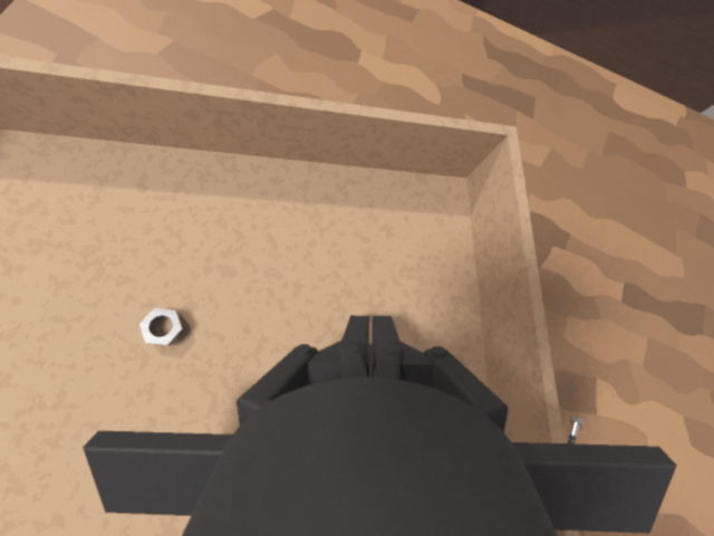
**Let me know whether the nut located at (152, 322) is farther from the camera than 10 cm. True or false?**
true

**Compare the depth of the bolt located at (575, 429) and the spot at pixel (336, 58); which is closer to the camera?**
the bolt located at (575, 429)

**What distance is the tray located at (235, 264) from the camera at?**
15.1 cm

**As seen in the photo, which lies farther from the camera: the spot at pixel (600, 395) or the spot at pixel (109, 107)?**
the spot at pixel (600, 395)

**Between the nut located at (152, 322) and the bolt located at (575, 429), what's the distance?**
18.6 cm

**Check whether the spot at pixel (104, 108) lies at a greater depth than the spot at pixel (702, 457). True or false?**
false

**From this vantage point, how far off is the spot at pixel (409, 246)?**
17.0 cm

